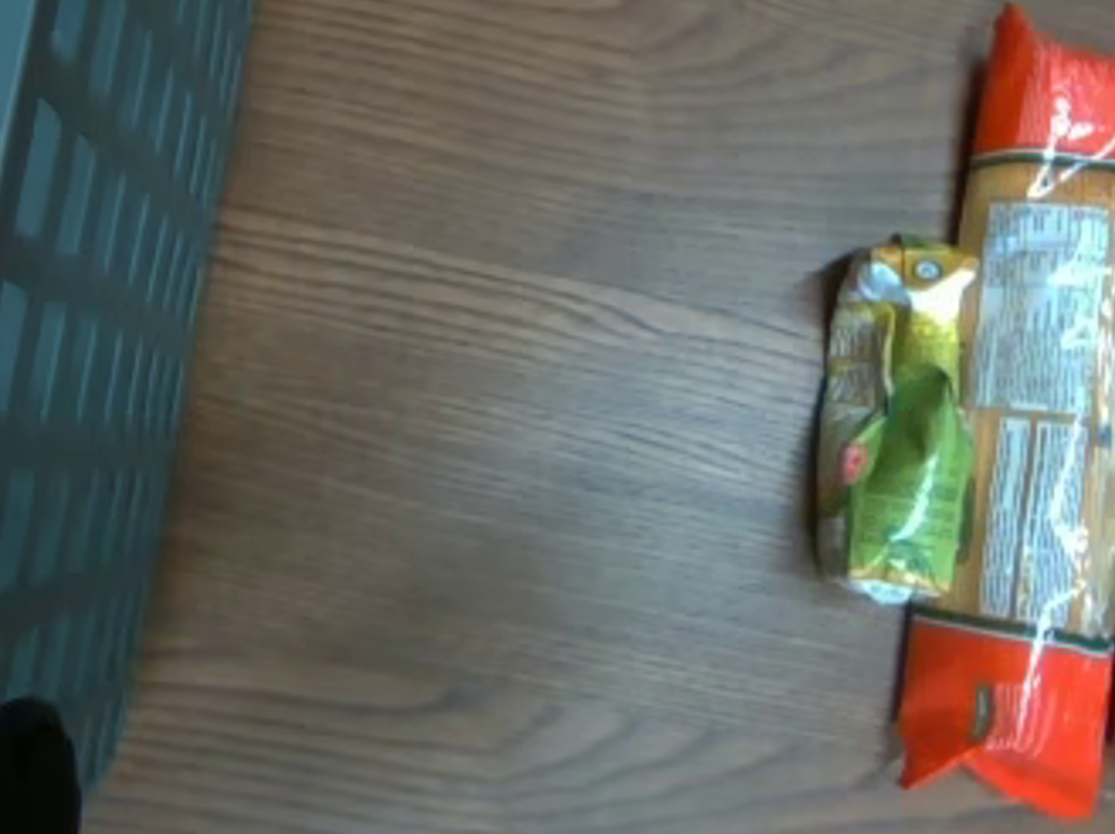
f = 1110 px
Input: Stitching this image onto the left end of a panorama, would the packet at (896, 452) sit nearer the stitch line than the far edge?
Output: Yes.
Input: A crop window starts centred on the image; to bring it closer to the packet at (896, 452), should it slide left or right?
Output: Right.
